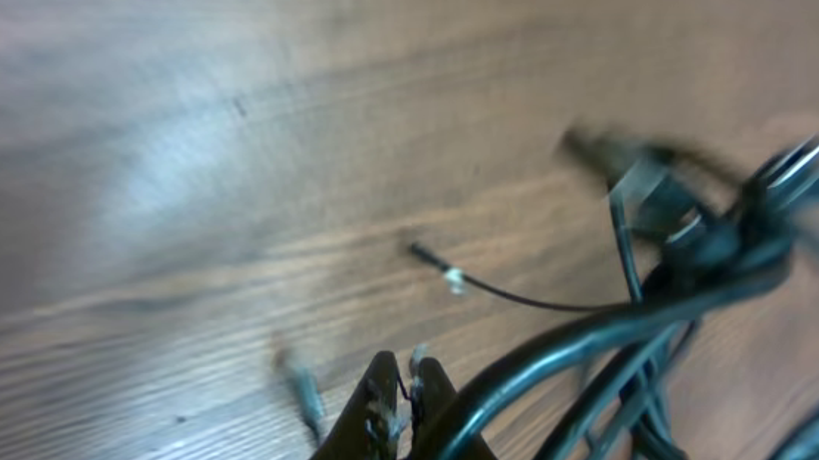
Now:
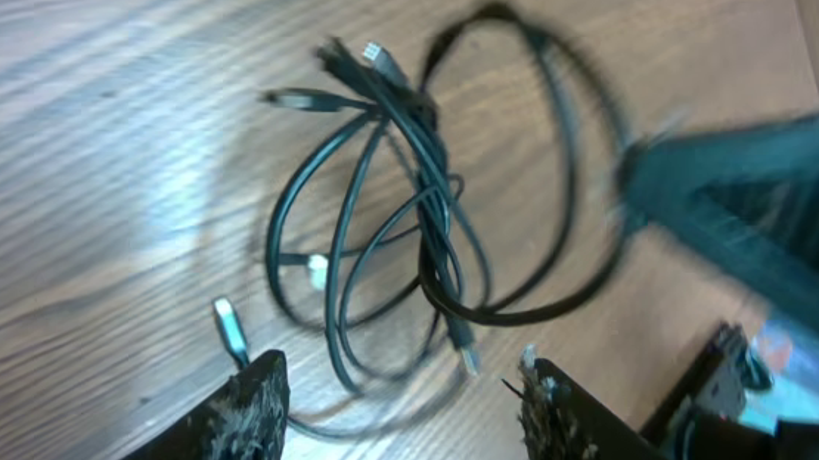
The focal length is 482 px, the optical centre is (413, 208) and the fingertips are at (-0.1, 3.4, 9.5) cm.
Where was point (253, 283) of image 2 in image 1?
[314, 324]
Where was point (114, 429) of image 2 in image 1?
[143, 443]
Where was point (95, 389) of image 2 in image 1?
[138, 397]
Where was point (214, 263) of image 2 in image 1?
[286, 296]
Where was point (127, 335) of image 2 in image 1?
[186, 348]
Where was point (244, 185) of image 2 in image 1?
[333, 227]
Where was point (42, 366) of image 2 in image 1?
[99, 361]
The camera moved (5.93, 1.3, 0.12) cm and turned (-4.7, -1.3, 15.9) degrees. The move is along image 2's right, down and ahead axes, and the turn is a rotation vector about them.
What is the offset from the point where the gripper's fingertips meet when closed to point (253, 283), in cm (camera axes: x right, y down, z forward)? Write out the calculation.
Same point in image 1: (314, 324)
Lens distortion: small
With the camera's turn undone = (314, 324) rotated by (4.7, 1.3, -15.9) degrees = (356, 304)
Disparity in x = 356 − 253 = 103 px
Pixels from centre = 356 − 413 = -57 px
Depth = (focal length × move right − pixels from centre × move ahead) / disparity = (482 × 5.93 − (-57) × 0.12) / 103 = (2858.26 − (-6.84)) / 103 = 2865.1 / 103 = 27.8 cm
Right of the camera = (x − centre x) × depth / focal length = (253 − 413) × 27.8 / 482 = -9.2 cm
Down from the camera = (y − centre y) × depth / focal length = (283 − 208) × 27.8 / 482 = 4.3 cm
From the fingertips = (right, down, depth) − fingertips = (-9.2, 4.3, 27.8) − (-0.1, 3.4, 9.5) = (-9.1, 0.9, 18.3) cm
Between the fingers? no
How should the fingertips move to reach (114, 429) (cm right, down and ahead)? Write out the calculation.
Same point in image 1: (143, 443)
Lens distortion: small
With the camera's turn undone = (143, 443) rotated by (4.7, 1.3, -15.9) degrees = (233, 453)
Disparity in x = 233 − 114 = 119 px
Pixels from centre = 233 − 413 = -180 px
Depth = (focal length × move right − pixels from centre × move ahead) / disparity = (482 × 5.93 − (-180) × 0.12) / 119 = (2858.26 − (-21.6)) / 119 = 2879.86 / 119 = 24.2 cm
Right of the camera ≈ -15.3 cm
Down from the camera ≈ 11.3 cm
From the fingertips = (right, down, depth) − fingertips = (-15.3, 11.3, 24.2) − (-0.1, 3.4, 9.5) = (-15.2, 7.9, 14.7) cm
Between the fingers? no
